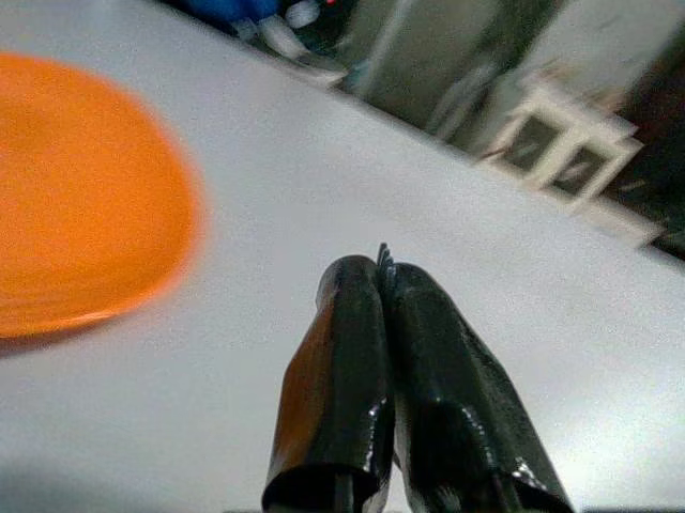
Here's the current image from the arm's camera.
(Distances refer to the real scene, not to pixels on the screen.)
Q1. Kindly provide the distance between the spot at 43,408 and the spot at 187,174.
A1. 14.8 cm

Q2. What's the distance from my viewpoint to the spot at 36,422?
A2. 12.3 cm

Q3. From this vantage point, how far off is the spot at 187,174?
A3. 24.4 cm

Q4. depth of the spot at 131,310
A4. 16.4 cm

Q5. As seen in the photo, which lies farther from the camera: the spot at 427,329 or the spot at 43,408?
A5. the spot at 43,408

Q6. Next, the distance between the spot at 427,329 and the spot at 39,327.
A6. 13.1 cm

